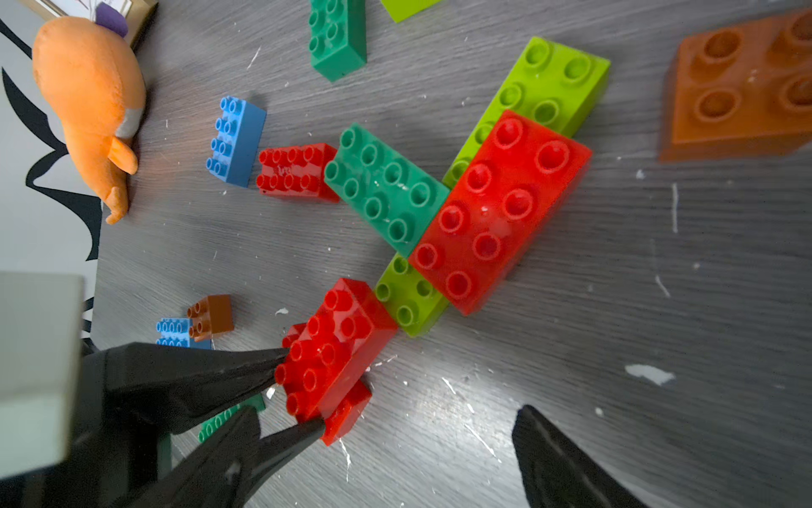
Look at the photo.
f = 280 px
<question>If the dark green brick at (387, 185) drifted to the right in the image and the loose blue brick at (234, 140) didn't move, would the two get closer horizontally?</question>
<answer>no</answer>
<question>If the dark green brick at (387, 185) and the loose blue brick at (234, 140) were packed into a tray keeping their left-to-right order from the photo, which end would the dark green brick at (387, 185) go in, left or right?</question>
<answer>right</answer>
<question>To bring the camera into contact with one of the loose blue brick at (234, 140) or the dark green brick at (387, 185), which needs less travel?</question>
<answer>the dark green brick</answer>
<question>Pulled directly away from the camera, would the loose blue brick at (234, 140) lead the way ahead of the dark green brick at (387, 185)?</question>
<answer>yes</answer>
